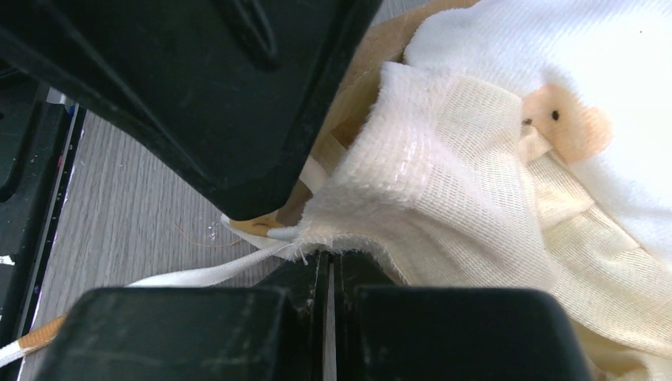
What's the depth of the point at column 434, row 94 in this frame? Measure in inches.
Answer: approx. 4 in
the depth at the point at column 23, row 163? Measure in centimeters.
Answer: approx. 20 cm
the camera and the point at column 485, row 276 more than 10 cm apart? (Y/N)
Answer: N
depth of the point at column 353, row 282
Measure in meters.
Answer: approx. 0.08 m
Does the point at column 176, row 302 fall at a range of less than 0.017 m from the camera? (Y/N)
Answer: N
